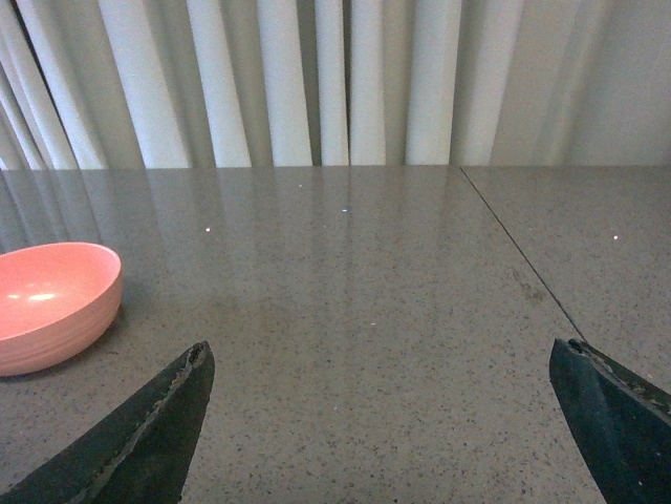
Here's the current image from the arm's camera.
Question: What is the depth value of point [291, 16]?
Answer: I'd estimate 0.580 m.

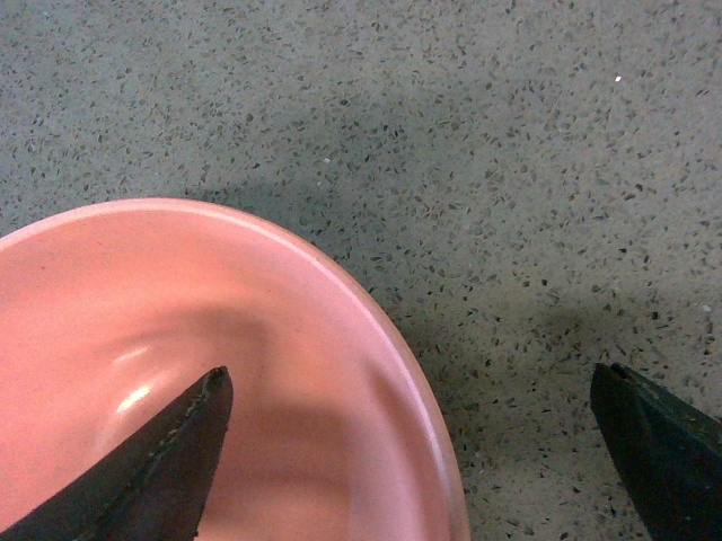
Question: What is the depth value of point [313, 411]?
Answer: I'd estimate 0.125 m.

